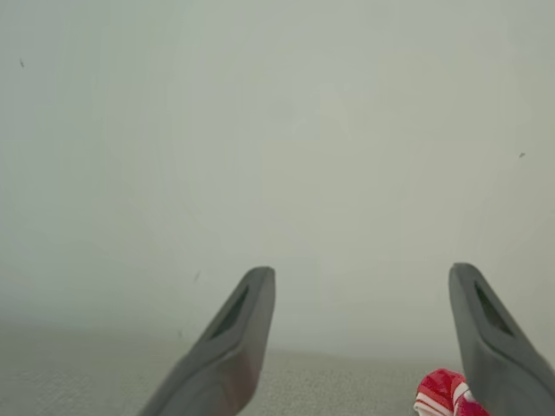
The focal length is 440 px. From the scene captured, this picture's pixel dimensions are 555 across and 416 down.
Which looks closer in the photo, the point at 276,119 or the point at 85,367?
the point at 85,367

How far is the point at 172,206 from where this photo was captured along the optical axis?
1.916 ft

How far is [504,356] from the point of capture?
7.2cm

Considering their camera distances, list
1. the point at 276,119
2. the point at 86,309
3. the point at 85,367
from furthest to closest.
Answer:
the point at 86,309 → the point at 276,119 → the point at 85,367

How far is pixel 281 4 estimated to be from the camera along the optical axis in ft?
1.638

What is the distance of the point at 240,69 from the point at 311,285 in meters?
0.265

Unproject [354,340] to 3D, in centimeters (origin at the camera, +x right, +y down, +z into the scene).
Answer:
(10.0, 17.6, 56.6)

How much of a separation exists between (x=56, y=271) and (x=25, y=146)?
6.35 inches

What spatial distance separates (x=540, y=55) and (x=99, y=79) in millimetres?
488

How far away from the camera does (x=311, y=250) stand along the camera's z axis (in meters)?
0.553

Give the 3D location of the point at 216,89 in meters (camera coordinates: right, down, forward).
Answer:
(-0.064, -0.130, 0.538)

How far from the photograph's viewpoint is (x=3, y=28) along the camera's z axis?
585 millimetres

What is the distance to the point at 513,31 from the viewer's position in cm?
44.3

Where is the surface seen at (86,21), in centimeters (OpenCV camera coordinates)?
(-20.2, -20.0, 55.9)

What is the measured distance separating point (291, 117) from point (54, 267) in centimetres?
37.7

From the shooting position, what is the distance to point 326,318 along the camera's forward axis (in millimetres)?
569

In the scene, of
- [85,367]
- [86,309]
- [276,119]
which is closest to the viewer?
[85,367]

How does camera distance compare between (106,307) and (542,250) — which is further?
(106,307)

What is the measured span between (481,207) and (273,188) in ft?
0.816

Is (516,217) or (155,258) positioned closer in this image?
(516,217)

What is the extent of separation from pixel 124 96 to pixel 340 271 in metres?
0.319

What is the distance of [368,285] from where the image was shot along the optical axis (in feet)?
1.786

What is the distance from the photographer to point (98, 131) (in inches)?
23.02
